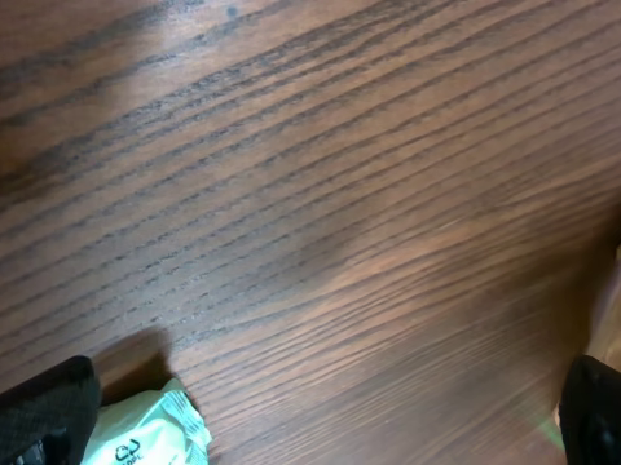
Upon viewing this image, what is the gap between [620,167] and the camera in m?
0.223

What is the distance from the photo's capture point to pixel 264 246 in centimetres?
15.0

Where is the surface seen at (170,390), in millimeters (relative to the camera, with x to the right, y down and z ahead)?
(-49, 55, 143)

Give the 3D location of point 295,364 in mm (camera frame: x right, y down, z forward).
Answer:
(-7, 58, 185)

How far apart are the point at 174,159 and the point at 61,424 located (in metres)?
0.074

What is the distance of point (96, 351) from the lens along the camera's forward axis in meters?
0.141

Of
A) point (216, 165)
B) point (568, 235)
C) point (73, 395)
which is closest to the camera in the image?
point (73, 395)

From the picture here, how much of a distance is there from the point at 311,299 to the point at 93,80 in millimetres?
108

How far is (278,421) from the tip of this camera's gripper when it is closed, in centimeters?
11.7

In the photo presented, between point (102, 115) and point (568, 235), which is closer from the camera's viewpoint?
point (102, 115)

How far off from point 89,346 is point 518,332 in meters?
0.232

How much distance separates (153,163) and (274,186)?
40 millimetres

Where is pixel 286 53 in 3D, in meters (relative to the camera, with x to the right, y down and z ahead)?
(-0.007, -0.053, 0.124)

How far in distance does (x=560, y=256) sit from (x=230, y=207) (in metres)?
0.195

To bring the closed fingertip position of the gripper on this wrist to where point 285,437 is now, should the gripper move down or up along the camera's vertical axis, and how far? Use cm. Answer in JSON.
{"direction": "down", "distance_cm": 6.7}

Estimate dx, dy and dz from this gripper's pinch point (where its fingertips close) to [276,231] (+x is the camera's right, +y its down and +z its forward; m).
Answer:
(-0.010, -0.034, 0.054)

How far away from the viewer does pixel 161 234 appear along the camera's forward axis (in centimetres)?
13.2

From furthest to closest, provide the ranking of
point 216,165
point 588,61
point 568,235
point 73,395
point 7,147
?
point 568,235
point 588,61
point 216,165
point 7,147
point 73,395

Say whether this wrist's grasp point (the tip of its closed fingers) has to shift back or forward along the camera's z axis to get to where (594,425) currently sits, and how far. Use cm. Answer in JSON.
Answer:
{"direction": "back", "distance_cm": 1.8}

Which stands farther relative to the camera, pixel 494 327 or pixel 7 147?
pixel 494 327

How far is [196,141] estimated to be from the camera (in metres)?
0.124

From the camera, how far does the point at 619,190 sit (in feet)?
0.759

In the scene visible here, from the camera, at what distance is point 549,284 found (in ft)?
0.804

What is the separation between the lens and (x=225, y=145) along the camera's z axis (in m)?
0.128

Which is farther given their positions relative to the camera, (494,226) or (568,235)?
(568,235)

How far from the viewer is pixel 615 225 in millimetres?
246

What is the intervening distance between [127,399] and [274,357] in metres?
0.059
